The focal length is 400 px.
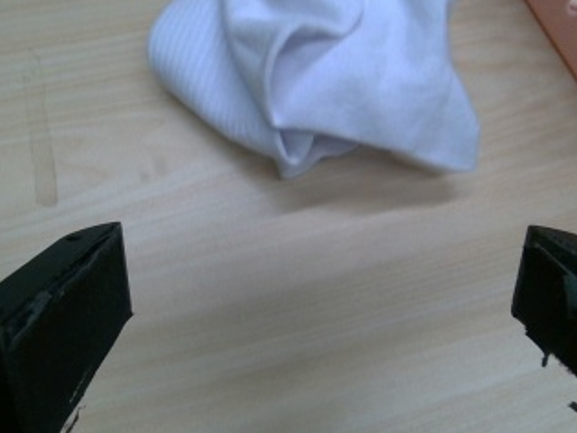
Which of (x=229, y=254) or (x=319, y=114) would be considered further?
(x=229, y=254)

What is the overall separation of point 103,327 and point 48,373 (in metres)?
0.017

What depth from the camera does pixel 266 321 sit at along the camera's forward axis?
0.163 m

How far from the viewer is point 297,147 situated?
0.164 meters

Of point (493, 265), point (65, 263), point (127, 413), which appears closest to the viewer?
point (65, 263)

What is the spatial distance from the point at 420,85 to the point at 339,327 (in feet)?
0.331

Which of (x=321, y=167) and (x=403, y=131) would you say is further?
(x=321, y=167)

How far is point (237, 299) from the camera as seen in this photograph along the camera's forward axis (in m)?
0.166

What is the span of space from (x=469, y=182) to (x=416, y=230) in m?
0.037

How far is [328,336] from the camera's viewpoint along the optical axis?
0.534 ft

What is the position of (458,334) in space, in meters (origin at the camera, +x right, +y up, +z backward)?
(0.071, -0.049, -0.166)

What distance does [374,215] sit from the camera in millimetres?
181

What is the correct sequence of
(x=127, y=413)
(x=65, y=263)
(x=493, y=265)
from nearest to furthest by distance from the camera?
(x=65, y=263), (x=127, y=413), (x=493, y=265)

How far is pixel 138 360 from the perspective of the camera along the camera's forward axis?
15.6 cm

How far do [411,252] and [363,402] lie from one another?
0.066 m

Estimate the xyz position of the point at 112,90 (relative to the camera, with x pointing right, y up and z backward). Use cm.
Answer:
(-8.8, 6.2, -19.6)

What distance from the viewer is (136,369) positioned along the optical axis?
155mm

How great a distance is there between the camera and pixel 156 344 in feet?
0.520

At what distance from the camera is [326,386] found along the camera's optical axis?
15.7 cm

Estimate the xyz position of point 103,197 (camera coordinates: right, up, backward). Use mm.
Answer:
(-83, 9, -178)

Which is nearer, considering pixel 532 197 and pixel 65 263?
pixel 65 263

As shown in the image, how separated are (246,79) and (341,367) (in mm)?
121

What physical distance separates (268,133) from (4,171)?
0.124 m
